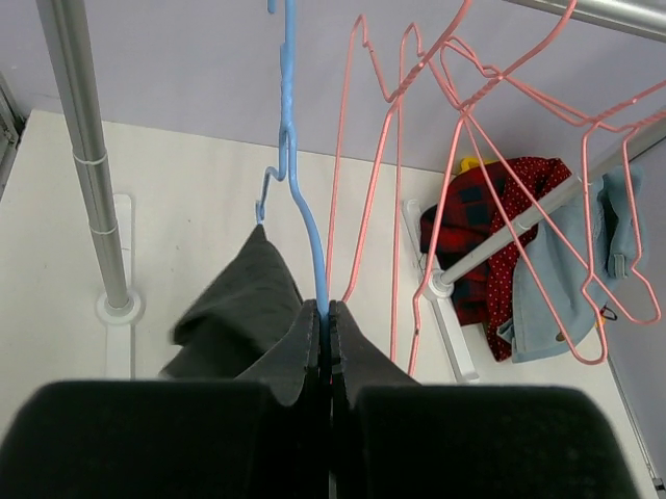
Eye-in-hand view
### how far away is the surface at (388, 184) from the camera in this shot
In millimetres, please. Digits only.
856

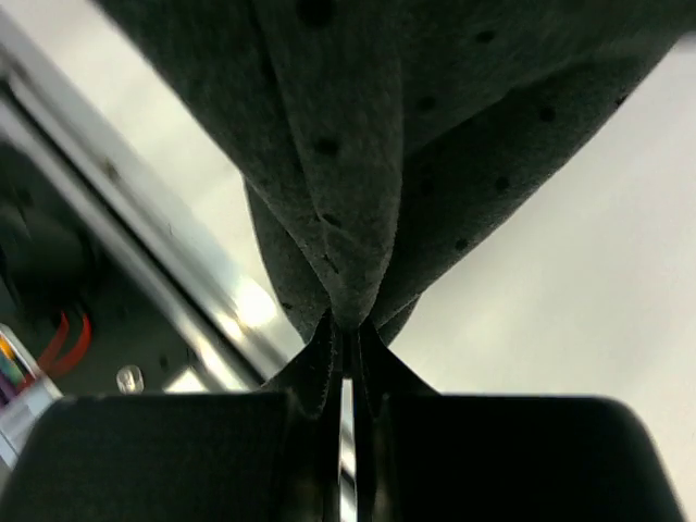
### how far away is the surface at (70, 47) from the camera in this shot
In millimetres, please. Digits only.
308

